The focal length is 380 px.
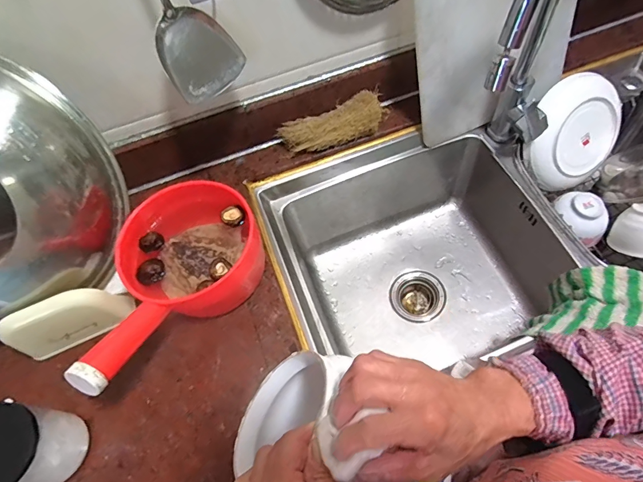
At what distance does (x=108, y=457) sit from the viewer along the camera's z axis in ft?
1.540

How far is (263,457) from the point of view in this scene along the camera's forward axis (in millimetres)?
266

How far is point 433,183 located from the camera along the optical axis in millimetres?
820

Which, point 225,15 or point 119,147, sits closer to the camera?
point 225,15

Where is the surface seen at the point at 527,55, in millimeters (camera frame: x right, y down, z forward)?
(311, -278, 564)

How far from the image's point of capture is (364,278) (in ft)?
2.622

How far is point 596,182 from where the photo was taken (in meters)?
0.722

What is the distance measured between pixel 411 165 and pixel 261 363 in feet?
1.517

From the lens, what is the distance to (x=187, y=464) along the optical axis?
17.60 inches

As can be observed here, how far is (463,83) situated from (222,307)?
1.695ft

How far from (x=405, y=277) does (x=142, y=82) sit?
0.557 m

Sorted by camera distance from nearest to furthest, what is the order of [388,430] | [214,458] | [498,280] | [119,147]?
1. [388,430]
2. [214,458]
3. [119,147]
4. [498,280]

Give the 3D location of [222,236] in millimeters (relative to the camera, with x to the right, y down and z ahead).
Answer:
(-141, -4, 572)

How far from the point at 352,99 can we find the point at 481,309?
466 mm

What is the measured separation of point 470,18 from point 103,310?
0.649 meters

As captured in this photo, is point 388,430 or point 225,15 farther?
point 225,15

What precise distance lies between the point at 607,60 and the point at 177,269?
842 mm

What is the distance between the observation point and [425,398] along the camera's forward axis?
235 mm

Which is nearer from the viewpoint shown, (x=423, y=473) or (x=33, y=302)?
(x=423, y=473)

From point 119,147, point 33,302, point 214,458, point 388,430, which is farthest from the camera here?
point 119,147

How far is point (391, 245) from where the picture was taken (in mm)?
834

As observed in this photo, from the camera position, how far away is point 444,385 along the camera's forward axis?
0.840 ft

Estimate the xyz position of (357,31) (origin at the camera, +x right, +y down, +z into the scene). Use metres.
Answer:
(0.059, -0.323, 0.613)
